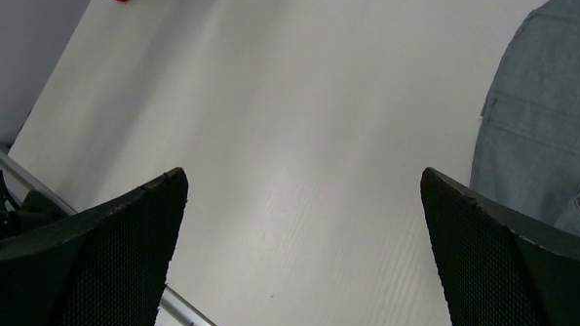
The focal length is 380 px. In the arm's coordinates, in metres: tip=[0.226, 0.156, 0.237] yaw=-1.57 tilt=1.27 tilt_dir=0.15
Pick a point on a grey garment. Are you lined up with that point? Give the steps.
Grey garment: at (565, 81)
Spot straight below the gripper: (413, 229)
Offset right in the picture: about 0.144 m
Offset up in the picture: about 0.118 m
Picture right, in the arm's axes = (cos(yaw), sin(yaw)) = (cos(-1.57), sin(-1.57)) = (0.001, -1.000)
Picture up, in the arm's axes = (-sin(yaw), cos(yaw)) = (1.000, 0.001)
Move = offset right * picture right + offset up * picture up = 0.144 * (0.001, -1.000) + 0.118 * (1.000, 0.001) = (0.118, -0.144) m
Goal = tip + move = (0.226, 0.156) + (0.118, -0.144) = (0.344, 0.012) m
Length of the move = sqrt(0.118^2 + (-0.144)^2) = 0.186 m
Lined up (within 0.02 m)? 0.186 >= 0.02, so no
